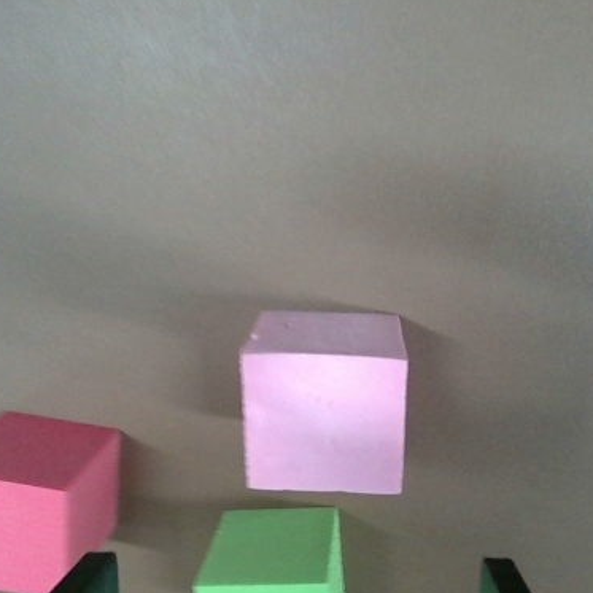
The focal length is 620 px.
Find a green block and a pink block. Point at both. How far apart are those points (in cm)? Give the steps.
Green block: at (267, 590), depth ≈ 27.3 cm
Pink block: at (24, 498), depth ≈ 26.3 cm
Difference across the image ≈ 11.2 cm
Depth difference = 27.3 − 26.3 = 1.0 cm
Total distance = √(difference across the image² + depth difference²) = √(11.2² + 1.0²) = 11.2 cm
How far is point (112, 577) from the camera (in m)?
0.148
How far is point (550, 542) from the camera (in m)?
0.328
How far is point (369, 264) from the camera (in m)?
0.282
